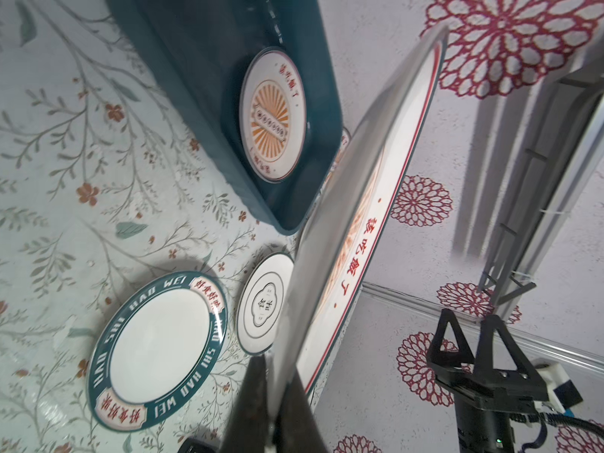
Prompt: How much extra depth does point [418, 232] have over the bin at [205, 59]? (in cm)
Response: About 50.3cm.

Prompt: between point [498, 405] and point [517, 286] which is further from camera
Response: Point [517, 286].

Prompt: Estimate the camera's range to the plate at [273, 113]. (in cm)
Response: About 38.4cm.

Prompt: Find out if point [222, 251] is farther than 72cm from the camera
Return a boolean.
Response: False

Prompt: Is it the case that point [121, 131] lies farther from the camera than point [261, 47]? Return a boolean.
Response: False

